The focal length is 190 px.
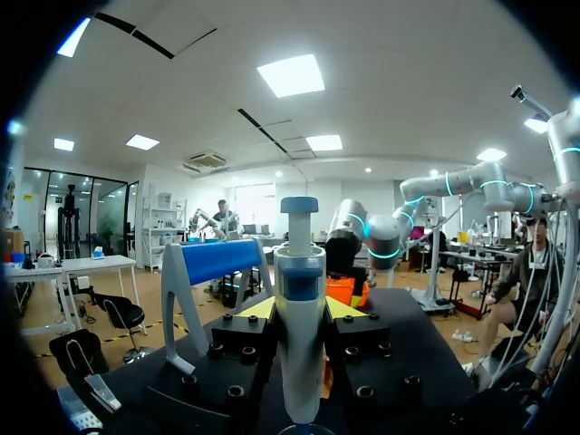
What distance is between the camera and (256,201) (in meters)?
6.045

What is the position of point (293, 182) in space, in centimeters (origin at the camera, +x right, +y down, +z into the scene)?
(-18.3, -135.5, 578.9)

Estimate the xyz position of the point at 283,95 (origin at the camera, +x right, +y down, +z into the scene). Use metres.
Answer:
(-0.187, -1.541, 1.872)

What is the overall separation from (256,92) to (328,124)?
124.7 cm

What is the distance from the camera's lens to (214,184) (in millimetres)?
5811

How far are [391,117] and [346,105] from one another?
2.389 ft

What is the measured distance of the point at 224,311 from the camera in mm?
2104

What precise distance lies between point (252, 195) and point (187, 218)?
7.399 feet

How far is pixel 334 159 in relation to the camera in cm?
397.2

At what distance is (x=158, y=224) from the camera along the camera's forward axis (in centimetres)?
371.6

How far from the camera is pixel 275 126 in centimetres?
272.8

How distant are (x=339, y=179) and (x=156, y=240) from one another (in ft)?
16.976

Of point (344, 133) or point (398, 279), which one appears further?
point (398, 279)

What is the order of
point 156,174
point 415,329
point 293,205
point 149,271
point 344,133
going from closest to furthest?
1. point 293,205
2. point 415,329
3. point 344,133
4. point 149,271
5. point 156,174

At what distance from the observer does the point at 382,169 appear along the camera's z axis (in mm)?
4282

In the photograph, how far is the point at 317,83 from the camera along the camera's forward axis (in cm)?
165.0

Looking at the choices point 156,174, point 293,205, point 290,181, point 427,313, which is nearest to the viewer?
point 293,205

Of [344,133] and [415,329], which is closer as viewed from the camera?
[415,329]

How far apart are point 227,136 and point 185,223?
2.811 meters

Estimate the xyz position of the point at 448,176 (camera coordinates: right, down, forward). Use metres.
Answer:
(0.592, -0.202, 0.577)

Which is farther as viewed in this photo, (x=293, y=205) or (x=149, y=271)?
(x=149, y=271)

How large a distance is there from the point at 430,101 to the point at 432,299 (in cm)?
261.9

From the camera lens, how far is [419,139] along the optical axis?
8.785ft
